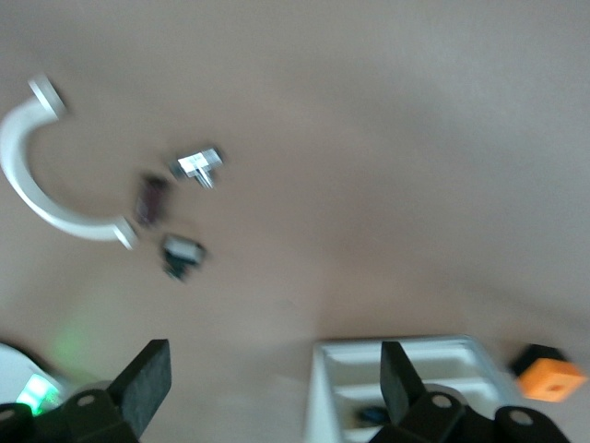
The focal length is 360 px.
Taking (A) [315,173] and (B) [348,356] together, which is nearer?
(A) [315,173]

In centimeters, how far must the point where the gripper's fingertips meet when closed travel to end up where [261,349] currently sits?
47.8

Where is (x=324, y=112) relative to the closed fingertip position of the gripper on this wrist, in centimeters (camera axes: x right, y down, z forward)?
(4.0, -19.1, 24.2)

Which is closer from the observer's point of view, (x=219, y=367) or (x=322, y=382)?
(x=322, y=382)

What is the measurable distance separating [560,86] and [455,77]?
12.8 cm

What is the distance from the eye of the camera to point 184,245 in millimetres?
481

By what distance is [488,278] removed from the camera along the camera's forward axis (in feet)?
1.865

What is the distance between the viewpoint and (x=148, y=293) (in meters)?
0.530

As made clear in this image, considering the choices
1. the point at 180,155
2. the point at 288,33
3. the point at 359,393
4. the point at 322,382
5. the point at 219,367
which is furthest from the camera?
the point at 219,367

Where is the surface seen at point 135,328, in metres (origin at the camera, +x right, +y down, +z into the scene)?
(-0.259, 0.163, 0.566)

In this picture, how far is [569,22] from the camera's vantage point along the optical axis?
0.375 metres

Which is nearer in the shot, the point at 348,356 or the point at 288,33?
the point at 288,33

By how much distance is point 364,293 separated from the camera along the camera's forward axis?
0.564 m

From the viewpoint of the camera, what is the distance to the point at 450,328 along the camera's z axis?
2.057ft

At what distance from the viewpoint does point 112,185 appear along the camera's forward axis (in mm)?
433

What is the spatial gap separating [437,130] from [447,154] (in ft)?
0.120

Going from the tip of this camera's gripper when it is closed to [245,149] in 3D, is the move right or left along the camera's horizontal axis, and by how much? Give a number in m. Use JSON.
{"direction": "left", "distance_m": 0.051}

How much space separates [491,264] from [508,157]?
7.10 inches

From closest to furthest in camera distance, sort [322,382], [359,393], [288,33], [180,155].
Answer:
[288,33] < [180,155] < [359,393] < [322,382]

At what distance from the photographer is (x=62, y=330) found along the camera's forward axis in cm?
55.7

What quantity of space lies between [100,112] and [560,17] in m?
0.499

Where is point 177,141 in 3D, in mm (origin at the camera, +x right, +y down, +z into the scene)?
(-139, -97, 411)

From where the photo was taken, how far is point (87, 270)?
499 millimetres

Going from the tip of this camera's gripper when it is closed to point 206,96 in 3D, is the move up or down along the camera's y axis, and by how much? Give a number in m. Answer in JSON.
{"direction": "up", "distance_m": 0.202}

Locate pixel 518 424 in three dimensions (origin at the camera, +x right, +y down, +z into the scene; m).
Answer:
(0.058, 0.052, 0.093)

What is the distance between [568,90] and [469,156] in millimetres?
126

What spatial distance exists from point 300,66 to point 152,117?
171mm
